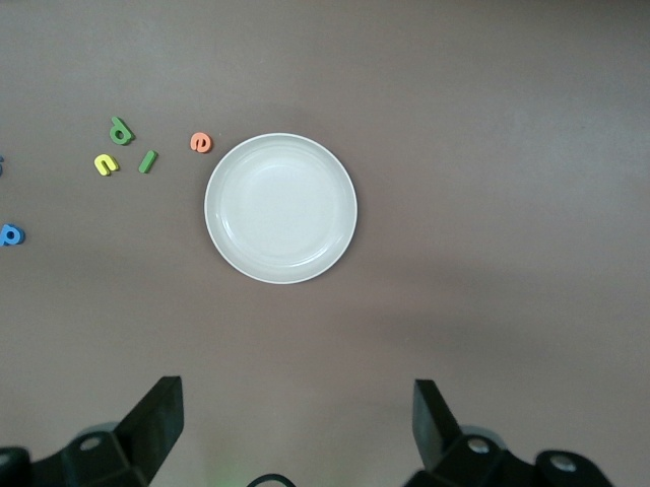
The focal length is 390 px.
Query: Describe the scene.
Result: A white plate sits on a plain grayish-brown surface, with several small colorful letter-shaped pieces to its left. Two black gripper fingers reach in from the bottom edge, and part of a dark curved object shows between them.
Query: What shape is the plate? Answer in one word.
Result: Round
Query: Looking at this photo, is the point at column 45, row 414 farther from the camera than the point at column 15, row 111?
Result: Yes.
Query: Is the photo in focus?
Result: Yes, the objects on the surface look reasonably sharp.
